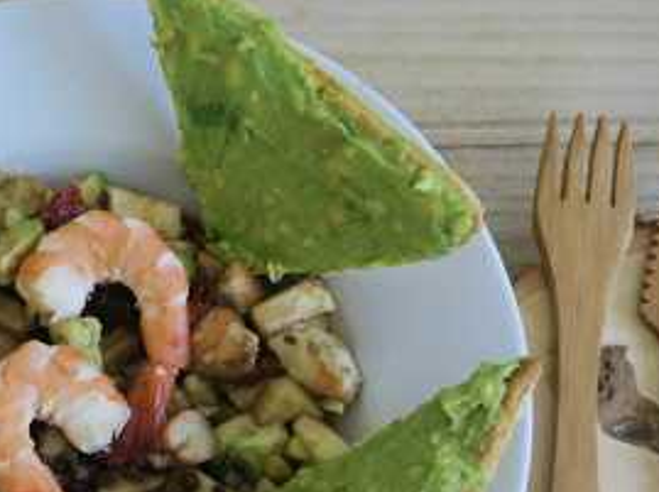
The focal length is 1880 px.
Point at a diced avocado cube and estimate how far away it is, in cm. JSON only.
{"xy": [292, 307], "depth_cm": 47.1}
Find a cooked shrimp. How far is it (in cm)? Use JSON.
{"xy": [30, 478], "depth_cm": 45.5}
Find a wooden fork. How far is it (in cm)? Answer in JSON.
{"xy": [579, 312], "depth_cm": 50.5}
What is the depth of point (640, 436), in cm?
50.5
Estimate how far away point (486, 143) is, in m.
0.547
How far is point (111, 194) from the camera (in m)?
0.488
